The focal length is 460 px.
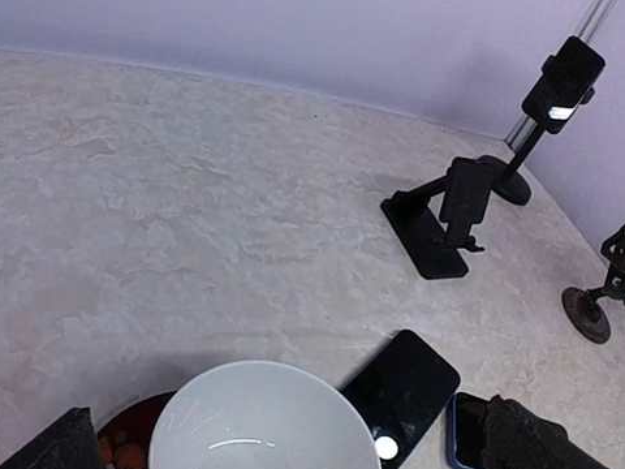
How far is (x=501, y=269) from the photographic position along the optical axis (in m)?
0.543

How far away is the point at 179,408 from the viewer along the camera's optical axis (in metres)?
0.208

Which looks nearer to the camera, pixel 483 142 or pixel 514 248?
pixel 514 248

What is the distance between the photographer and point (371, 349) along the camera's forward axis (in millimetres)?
373

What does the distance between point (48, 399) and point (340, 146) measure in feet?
1.517

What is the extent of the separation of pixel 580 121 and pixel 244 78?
0.669 meters

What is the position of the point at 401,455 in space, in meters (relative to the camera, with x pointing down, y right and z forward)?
(0.158, 0.065, 0.301)

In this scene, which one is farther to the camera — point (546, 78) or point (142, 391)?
point (546, 78)

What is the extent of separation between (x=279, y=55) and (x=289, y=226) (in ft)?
1.061

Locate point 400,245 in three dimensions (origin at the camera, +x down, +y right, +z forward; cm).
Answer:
(1.2, 9.5, 49.3)

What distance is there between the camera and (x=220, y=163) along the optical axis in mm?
469

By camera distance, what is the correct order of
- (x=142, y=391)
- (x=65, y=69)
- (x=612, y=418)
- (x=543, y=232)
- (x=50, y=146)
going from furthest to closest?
(x=543, y=232) → (x=65, y=69) → (x=612, y=418) → (x=50, y=146) → (x=142, y=391)

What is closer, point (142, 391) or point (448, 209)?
point (142, 391)

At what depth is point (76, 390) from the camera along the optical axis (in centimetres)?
25.0

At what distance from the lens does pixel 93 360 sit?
27.0 cm

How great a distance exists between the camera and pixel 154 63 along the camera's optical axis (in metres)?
0.587

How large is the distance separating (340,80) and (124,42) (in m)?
0.338

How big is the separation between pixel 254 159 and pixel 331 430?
329 mm

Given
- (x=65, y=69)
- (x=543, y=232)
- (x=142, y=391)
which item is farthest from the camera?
(x=543, y=232)

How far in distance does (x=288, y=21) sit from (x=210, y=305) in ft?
1.456

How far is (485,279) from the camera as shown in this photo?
51.0cm

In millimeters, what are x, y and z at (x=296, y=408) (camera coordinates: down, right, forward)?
(98, -8, 247)

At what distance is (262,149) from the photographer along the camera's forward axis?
1.710 feet
